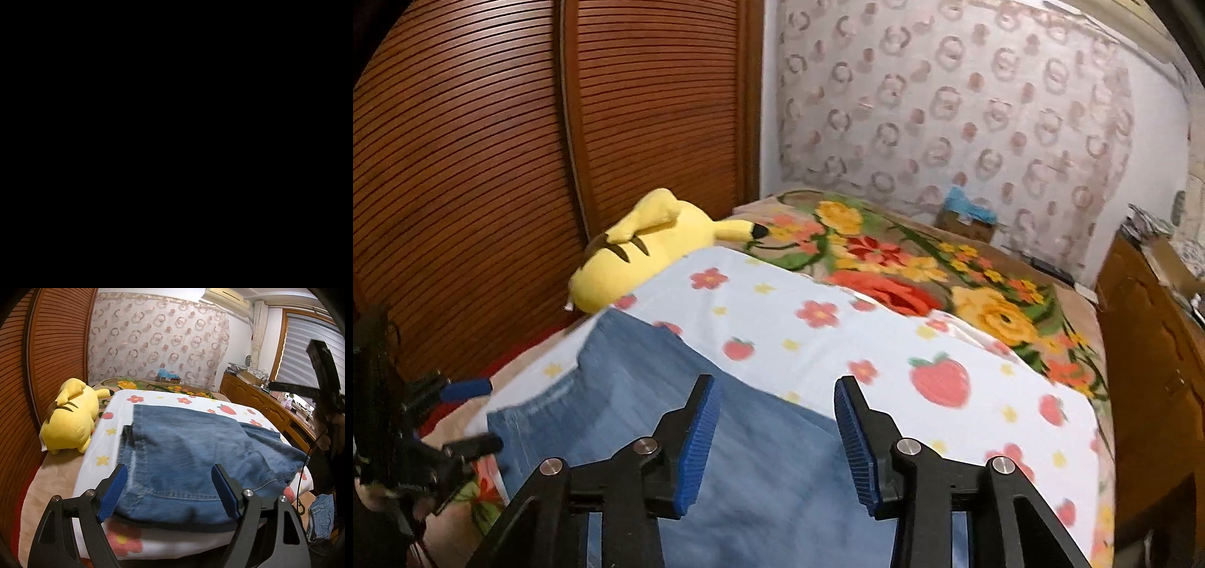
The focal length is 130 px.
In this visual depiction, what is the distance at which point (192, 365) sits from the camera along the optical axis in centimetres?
192.6

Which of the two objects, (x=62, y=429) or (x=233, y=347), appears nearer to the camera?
(x=62, y=429)

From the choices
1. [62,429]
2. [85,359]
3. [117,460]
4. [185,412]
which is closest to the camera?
[117,460]

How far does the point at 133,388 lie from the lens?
1138 millimetres

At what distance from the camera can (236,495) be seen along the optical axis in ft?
0.224

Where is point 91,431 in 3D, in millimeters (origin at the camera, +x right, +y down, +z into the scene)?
(-335, -7, 508)

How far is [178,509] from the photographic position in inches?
5.03

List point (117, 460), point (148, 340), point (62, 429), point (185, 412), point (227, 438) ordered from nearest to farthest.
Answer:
point (117, 460), point (227, 438), point (185, 412), point (62, 429), point (148, 340)

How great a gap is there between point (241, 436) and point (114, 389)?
105.1cm

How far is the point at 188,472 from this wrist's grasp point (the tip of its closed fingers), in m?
0.064

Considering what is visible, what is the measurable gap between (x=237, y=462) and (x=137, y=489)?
0.168 meters

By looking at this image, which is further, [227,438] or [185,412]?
[185,412]

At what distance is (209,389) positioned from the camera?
7.135 ft

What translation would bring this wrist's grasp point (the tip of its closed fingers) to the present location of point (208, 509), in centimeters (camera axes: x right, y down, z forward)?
(4.6, 5.3, 0.0)

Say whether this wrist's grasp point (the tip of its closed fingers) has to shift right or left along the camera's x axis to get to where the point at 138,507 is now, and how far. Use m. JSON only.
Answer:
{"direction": "left", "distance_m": 0.032}

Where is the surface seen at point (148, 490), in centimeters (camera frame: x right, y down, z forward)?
(-2.5, 6.8, 14.9)

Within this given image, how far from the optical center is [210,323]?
1.493 m

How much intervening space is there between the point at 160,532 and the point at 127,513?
0.055 metres

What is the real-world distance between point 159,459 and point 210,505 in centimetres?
10.1

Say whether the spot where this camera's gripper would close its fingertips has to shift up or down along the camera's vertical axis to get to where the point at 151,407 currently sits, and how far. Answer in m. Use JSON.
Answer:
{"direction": "up", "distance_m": 0.086}

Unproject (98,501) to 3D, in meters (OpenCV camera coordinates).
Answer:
(-0.042, 0.040, 0.064)

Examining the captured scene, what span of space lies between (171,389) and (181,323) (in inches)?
47.08

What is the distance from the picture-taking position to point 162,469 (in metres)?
0.187

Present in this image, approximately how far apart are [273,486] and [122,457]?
257mm

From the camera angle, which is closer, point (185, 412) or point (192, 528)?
point (192, 528)

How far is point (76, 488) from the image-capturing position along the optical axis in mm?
150

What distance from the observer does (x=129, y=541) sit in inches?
4.49
